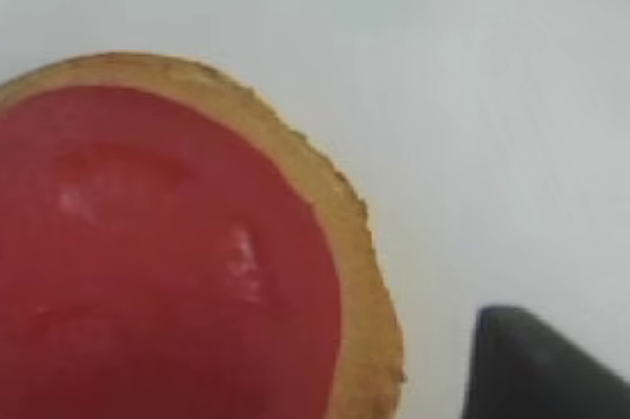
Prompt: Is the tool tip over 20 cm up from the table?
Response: No

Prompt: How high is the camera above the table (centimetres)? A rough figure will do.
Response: 21 cm

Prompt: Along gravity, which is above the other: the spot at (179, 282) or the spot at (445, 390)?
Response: The spot at (179, 282)

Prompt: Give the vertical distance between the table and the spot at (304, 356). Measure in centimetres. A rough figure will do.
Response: 3 cm

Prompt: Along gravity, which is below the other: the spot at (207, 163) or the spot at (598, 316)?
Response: The spot at (598, 316)

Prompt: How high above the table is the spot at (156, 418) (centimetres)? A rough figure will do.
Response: 4 cm

